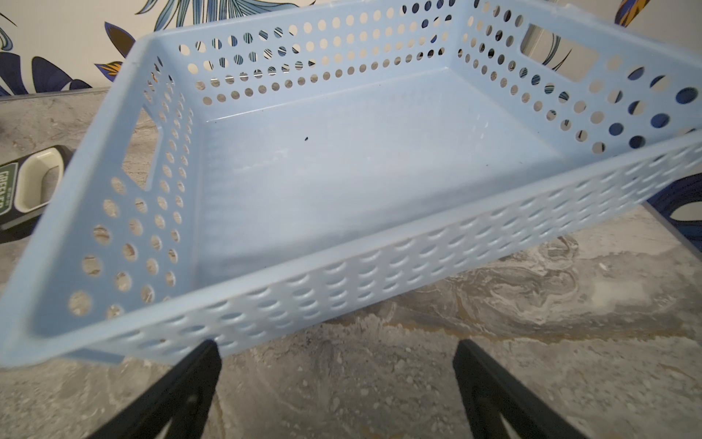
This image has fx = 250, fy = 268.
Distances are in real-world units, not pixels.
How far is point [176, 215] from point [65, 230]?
0.076m
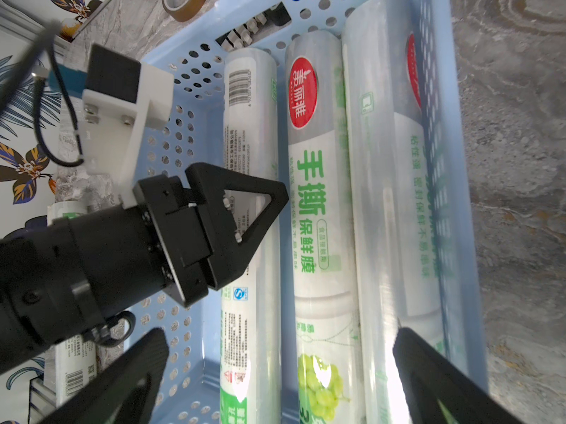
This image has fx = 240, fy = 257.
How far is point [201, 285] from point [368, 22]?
0.189m
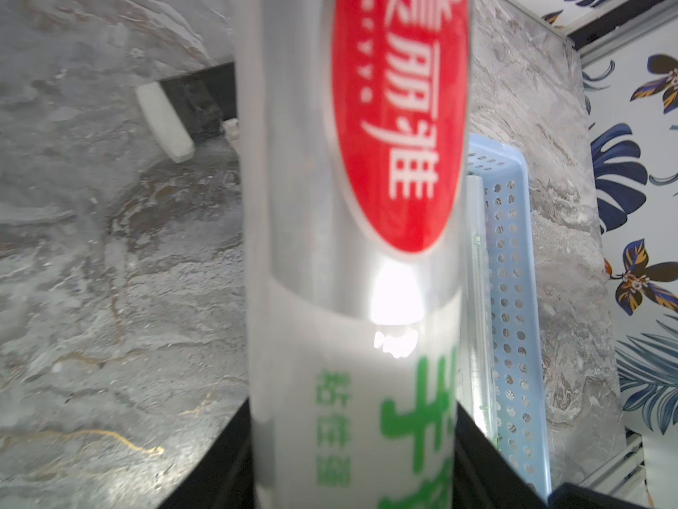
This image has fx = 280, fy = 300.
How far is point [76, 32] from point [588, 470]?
0.772m
